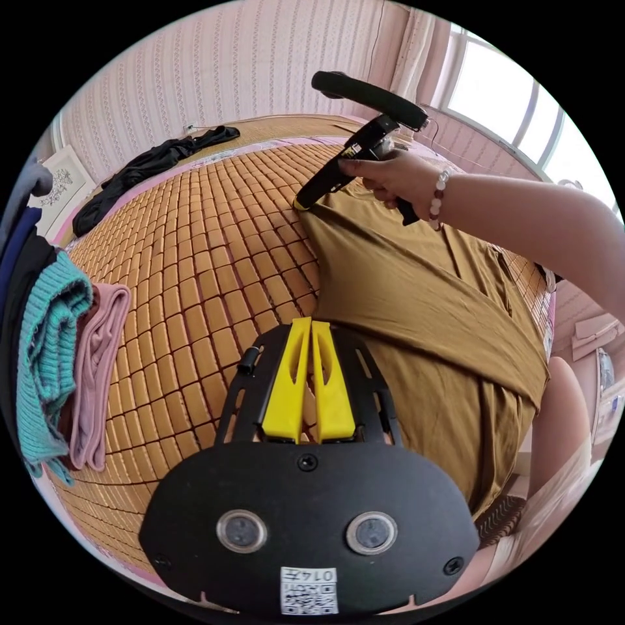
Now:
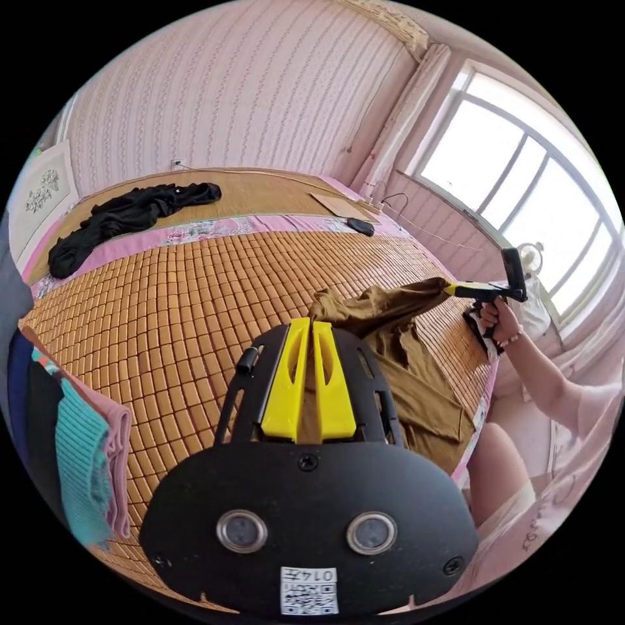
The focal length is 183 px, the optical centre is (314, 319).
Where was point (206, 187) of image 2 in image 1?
[223, 129]
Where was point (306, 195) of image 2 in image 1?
[330, 126]
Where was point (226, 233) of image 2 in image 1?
[249, 151]
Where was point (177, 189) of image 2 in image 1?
[194, 138]
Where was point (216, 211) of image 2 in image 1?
[237, 143]
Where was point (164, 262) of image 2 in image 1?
[187, 179]
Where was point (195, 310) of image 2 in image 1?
[218, 199]
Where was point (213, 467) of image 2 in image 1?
on the gripper
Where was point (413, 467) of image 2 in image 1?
on the gripper
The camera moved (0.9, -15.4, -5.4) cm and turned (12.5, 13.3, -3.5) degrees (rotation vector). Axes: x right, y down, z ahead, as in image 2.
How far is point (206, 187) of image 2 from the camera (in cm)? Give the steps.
In image 1: (223, 129)
Lens distortion: too large to triangulate
Depth ≈ 54.9 cm
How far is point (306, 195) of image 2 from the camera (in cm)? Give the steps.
In image 1: (330, 126)
Lens distortion: too large to triangulate
Depth ≈ 87.9 cm
